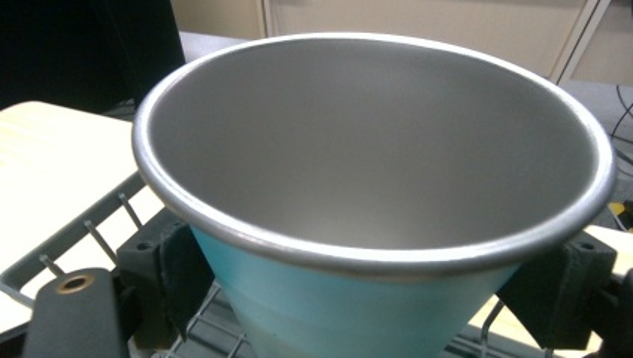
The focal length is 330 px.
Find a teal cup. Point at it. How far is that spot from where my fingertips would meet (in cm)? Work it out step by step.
Where the fingertips would meet: at (341, 197), depth ~ 11.2 cm
Teal cup: at (336, 297), depth ~ 4.7 cm
Forward = object depth - fingertip depth = 4.7 - 11.2 = -6.5 cm
Right of the fingertips ~ -0.6 cm
Down from the fingertips ~ 1.1 cm
Total distance = sqrt(forward**2 + right**2 + down**2) = sqrt((-6.5)**2 + (-0.6)**2 + 1.1**2) = 6.6 cm
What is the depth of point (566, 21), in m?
1.100
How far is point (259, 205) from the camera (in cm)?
11.3
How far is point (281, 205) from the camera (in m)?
0.124
